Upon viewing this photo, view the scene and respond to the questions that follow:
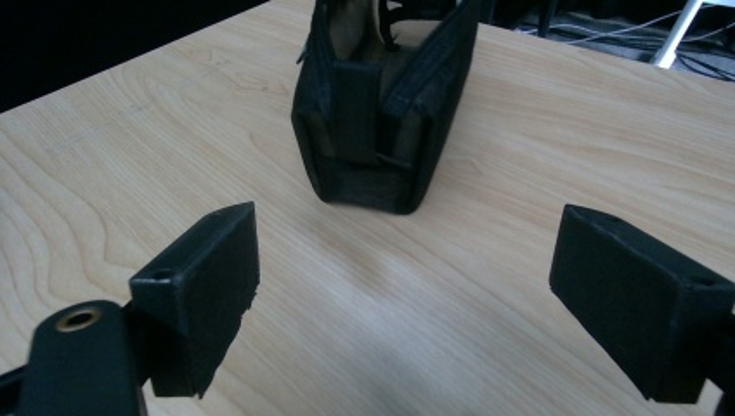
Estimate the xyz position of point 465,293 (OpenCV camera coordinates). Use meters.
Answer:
(0.043, 0.038, 0.166)

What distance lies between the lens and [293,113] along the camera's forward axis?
167 millimetres

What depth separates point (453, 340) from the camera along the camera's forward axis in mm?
151

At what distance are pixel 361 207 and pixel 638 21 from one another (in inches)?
78.68

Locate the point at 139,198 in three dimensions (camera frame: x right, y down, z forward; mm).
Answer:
(-130, -5, 214)

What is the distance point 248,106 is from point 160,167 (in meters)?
0.077

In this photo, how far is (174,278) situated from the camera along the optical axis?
0.202 ft

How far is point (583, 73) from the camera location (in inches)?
11.39

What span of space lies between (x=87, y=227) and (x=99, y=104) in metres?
0.136

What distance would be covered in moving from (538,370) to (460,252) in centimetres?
5.9

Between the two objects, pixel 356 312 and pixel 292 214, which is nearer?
pixel 356 312

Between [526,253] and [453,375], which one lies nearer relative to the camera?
[453,375]

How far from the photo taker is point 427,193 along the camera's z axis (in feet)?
0.682

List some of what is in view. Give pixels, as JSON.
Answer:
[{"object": "black pouch", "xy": [382, 104]}]

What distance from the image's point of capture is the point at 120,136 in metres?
0.257

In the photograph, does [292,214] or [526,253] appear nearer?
[526,253]

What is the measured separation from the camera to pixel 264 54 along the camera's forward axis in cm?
33.2

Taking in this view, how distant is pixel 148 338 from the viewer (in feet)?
0.208
